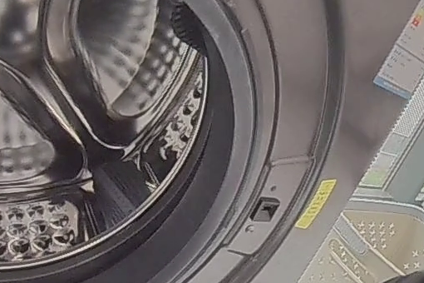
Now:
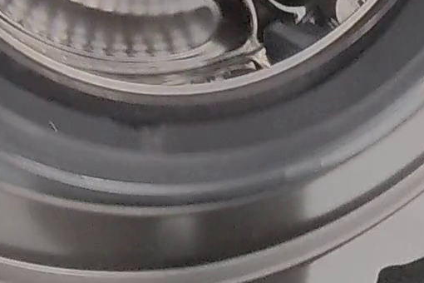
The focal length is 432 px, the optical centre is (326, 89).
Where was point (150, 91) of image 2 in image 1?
out of view
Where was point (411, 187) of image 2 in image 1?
out of view
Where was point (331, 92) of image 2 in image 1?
out of view
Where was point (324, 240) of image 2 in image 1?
out of view
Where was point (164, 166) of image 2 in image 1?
out of view
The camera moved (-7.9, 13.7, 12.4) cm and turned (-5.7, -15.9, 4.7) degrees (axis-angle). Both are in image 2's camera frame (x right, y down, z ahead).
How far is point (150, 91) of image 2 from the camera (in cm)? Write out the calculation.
In image 1: out of view, so can't triangulate
Depth by eye ≈ 23.5 cm
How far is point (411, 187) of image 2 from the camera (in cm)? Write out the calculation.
In image 1: out of view, so can't triangulate
Depth by eye ≈ 27.3 cm
